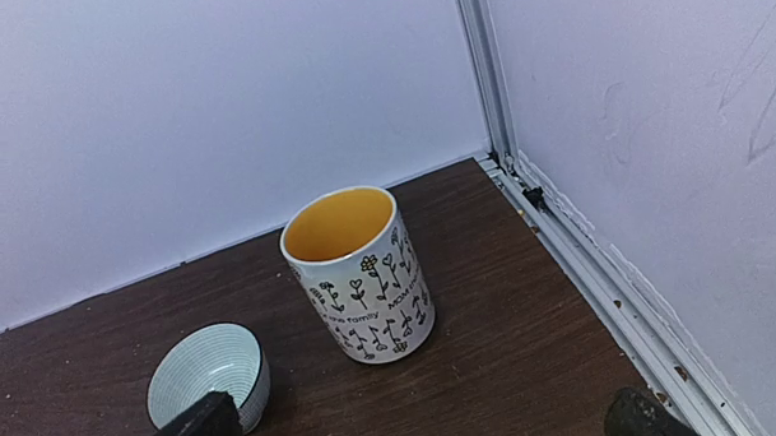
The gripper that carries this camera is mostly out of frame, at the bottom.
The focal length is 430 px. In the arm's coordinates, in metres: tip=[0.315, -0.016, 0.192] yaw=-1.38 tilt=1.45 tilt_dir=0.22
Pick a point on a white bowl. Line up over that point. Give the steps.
White bowl: pixel (222, 358)
Spot straight below the gripper: below the image
Offset right in the image ≈ -0.212 m
Offset up in the image ≈ 0.155 m
Image right, in the arm's axes = (cos(yaw), sin(yaw)) = (cos(-1.38), sin(-1.38)) = (0.190, -0.982)
Image up, in the arm's axes = (-sin(yaw), cos(yaw)) = (0.982, 0.190)
Move = offset right × image right + offset up × image up = -0.212 × (0.190, -0.982) + 0.155 × (0.982, 0.190) = (0.112, 0.238) m
Target = tip + move = (0.315, -0.016) + (0.112, 0.238) = (0.427, 0.222) m
Length of the move = √(0.112² + 0.238²) = 0.263 m
Already lined up (within 0.02 m)? 0.263 ≥ 0.02, so no
